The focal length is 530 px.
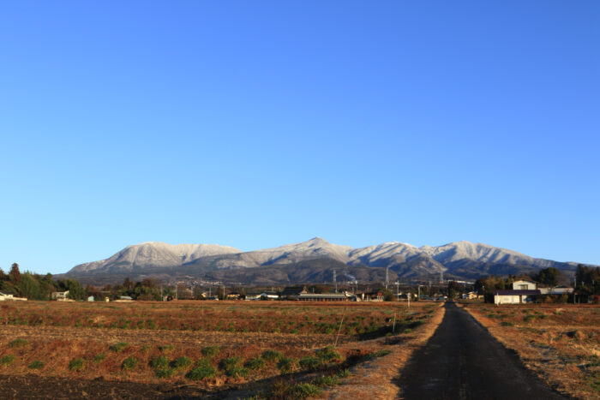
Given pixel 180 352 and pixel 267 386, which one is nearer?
pixel 267 386

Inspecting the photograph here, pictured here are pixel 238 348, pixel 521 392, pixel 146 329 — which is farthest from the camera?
pixel 146 329

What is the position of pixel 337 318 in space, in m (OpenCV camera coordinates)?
(5.24, 16.62, 75.12)

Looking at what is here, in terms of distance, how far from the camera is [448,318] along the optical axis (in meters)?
74.2

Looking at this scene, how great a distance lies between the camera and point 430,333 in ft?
152

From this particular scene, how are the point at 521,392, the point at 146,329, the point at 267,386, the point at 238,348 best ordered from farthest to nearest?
the point at 146,329, the point at 238,348, the point at 267,386, the point at 521,392

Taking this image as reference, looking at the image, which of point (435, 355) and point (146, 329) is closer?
point (435, 355)

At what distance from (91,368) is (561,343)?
105ft

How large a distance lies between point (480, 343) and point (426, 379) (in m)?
18.1

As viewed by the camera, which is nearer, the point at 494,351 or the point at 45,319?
the point at 494,351

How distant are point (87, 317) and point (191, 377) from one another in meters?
48.8

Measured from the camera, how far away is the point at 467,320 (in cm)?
6819

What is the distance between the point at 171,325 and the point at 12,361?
30.0 metres

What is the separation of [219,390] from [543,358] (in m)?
17.6

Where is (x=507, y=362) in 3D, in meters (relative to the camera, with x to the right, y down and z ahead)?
(10.77, 8.47, 27.81)

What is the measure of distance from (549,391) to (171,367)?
22247 mm

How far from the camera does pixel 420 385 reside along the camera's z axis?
20922mm

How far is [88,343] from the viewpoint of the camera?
3878cm

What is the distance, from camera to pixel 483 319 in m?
73.8

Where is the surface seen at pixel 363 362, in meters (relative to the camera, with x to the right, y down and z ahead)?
(3.26, 8.30, 27.25)

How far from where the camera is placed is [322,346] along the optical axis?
131 ft

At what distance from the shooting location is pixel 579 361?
27859mm

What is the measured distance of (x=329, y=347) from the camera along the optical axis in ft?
111
